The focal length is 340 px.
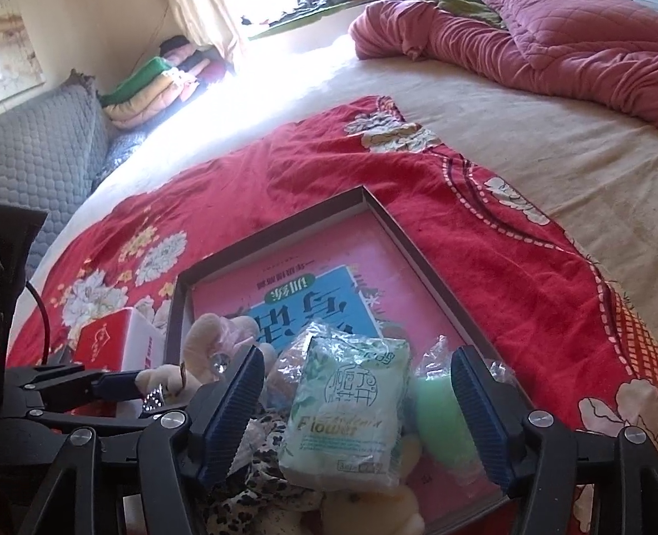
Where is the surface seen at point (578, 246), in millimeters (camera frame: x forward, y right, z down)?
(216, 193, -16)

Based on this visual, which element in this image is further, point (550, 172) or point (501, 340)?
point (550, 172)

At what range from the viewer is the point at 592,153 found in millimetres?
294

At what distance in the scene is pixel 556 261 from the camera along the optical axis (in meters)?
0.215

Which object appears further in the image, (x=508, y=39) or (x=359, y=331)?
(x=508, y=39)

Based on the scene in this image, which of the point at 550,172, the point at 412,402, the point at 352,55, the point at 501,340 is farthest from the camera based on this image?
the point at 352,55

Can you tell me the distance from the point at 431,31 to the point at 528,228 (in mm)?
725

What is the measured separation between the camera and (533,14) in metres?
0.456

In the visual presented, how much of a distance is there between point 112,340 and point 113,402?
57 millimetres

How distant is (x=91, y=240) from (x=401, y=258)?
0.702 metres

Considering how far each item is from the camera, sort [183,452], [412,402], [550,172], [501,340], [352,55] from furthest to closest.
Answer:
[352,55] → [550,172] → [501,340] → [412,402] → [183,452]

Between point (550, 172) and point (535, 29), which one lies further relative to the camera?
point (535, 29)

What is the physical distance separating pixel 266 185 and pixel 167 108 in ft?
5.200

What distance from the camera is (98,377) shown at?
0.563ft

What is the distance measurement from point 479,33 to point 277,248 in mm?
654

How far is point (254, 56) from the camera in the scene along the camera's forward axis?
7.361 ft

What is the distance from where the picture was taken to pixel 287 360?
0.200 metres

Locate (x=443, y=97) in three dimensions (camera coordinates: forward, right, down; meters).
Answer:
(0.549, 0.203, -0.312)

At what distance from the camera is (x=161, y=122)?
5.264 feet

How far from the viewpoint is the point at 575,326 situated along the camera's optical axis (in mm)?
178

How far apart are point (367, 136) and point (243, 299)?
30.7 centimetres

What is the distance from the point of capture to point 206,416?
0.270 feet

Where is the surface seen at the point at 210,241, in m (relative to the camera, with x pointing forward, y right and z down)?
(0.441, -0.159, -0.033)
